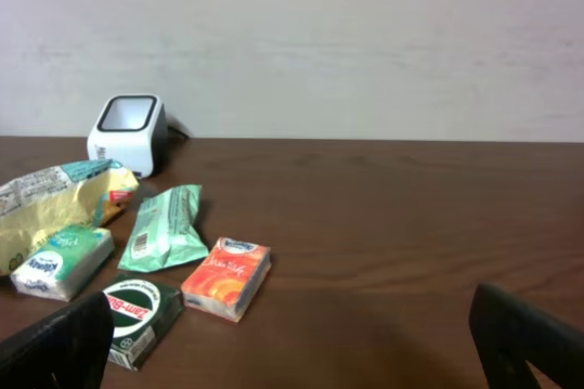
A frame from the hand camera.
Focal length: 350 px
To centre the mint-green packet near (166, 245) in the next shot, should the wrist yaw left or right?
left
Which side should I shove the mint-green packet near (166, 245) from, right or left, so it slides out of the frame across the more distant side edge?
left
